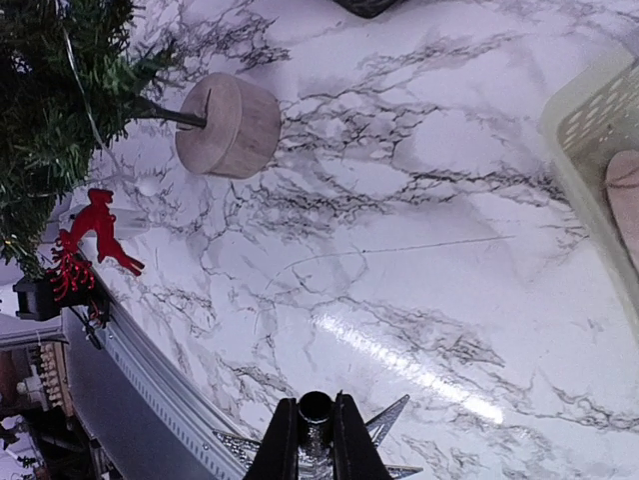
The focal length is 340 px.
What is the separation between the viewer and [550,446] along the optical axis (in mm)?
172

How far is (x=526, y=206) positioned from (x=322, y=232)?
0.507 ft

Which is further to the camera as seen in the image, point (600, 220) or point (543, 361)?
point (543, 361)

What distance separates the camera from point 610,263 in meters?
0.153

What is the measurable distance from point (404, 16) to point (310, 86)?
10.1 cm

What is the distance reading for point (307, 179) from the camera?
0.927ft

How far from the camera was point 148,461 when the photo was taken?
0.499 metres

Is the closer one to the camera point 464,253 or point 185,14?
point 464,253

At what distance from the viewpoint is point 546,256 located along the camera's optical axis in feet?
0.599

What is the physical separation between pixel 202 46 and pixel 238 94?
17.5 cm

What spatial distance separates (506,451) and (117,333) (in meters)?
0.571

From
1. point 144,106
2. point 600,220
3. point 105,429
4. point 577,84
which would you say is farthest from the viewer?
point 105,429

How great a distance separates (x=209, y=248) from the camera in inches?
13.95

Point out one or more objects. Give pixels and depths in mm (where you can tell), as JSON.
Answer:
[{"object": "red reindeer", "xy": [103, 241], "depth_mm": 209}, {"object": "silver star", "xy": [388, 416]}]

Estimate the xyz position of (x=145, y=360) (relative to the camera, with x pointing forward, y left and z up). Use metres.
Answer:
(0.455, 0.249, -0.185)

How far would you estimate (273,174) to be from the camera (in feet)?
0.995

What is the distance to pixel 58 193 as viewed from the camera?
0.186 metres

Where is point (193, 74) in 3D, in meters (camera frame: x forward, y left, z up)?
(0.372, 0.144, 0.198)
